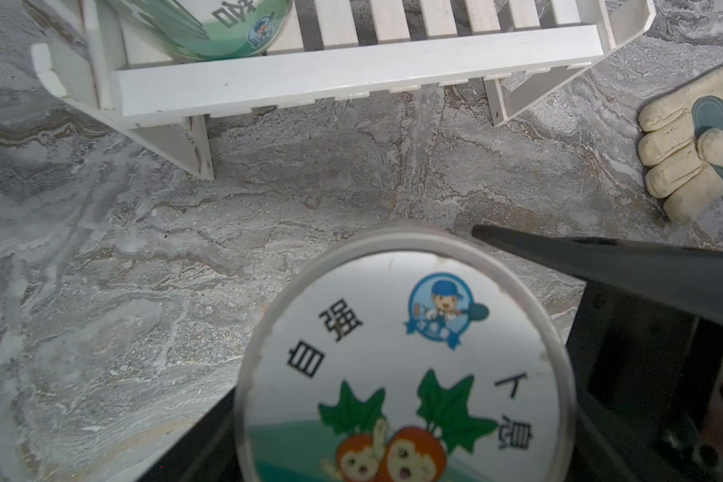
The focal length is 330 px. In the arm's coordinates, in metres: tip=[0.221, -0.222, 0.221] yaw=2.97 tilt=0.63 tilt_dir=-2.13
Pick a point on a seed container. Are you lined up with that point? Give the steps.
Seed container: pixel (404, 379)
Going straight down, the gripper lands at: (407, 403)
Error right in the picture ≈ -0.006 m
Error up in the picture ≈ 0.013 m
Picture right, in the arm's axes = (cos(yaw), sin(yaw)) = (cos(2.97), sin(2.97)) = (-0.985, 0.171)
Picture up, in the arm's axes = (-sin(yaw), cos(yaw)) = (-0.171, -0.985)
Move = error right × picture right + error up × picture up = -0.006 × (-0.985, 0.171) + 0.013 × (-0.171, -0.985) = (0.004, -0.014) m
New position = tip + move = (0.221, -0.222) + (0.004, -0.014) = (0.225, -0.236) m
Distance to move = √(0.004² + (-0.014)²) = 0.015 m
Lined up (within 0.02 m)? 0.015 < 0.02, so yes
